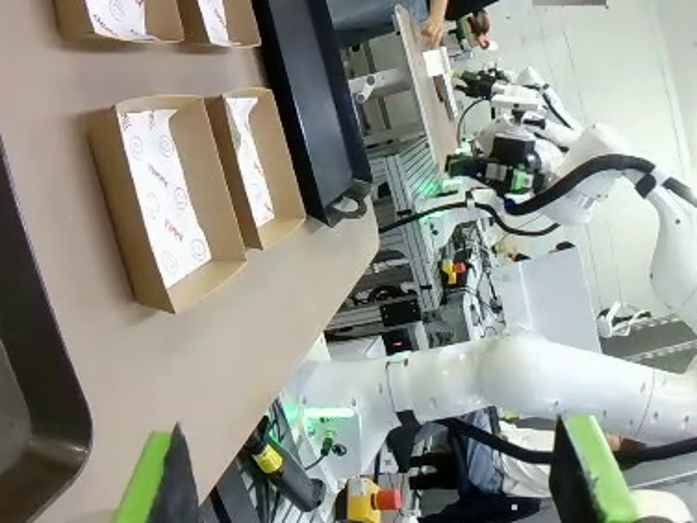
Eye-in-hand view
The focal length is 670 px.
Depth comparison of the spot at pixel column 275, row 512 and the spot at pixel column 256, row 247: the farther is the spot at pixel column 275, row 512.
Of the spot at pixel column 88, row 316 and the spot at pixel column 642, row 21, the shallower in depth is the spot at pixel column 88, row 316.
As far as I can tell, the spot at pixel column 217, row 429 is 0.509 meters from the camera.
